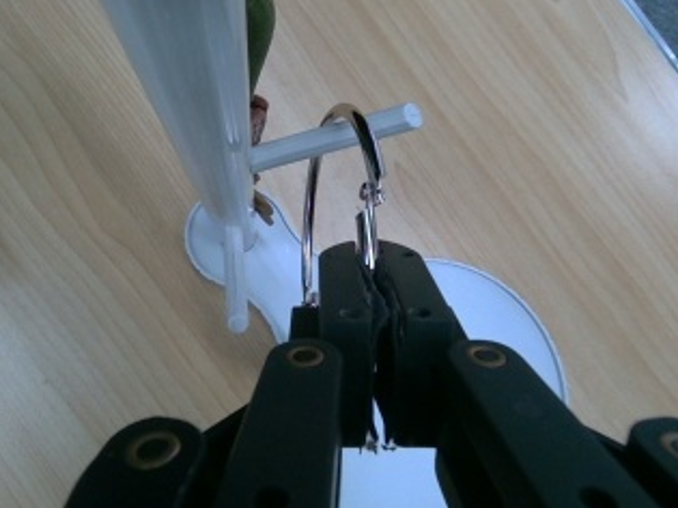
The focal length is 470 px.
which farther the spot at (625, 166) or the spot at (394, 468): the spot at (625, 166)
the spot at (429, 336) depth from viewpoint: 3 in
less depth (the spot at (532, 97) vs the spot at (3, 453)): the spot at (3, 453)
straight-line distance the spot at (481, 65) to the spot at (394, 468): 10 in
the spot at (481, 65) depth: 12 in
the spot at (29, 35) z distance from camera: 11 in
